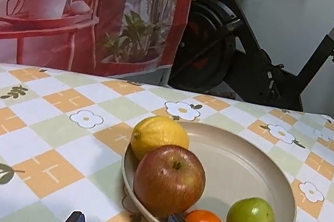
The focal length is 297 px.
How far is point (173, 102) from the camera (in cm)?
47.0
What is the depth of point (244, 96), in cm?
131.2
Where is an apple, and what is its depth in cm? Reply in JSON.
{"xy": [169, 180], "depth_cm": 23.5}
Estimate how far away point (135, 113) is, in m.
0.420
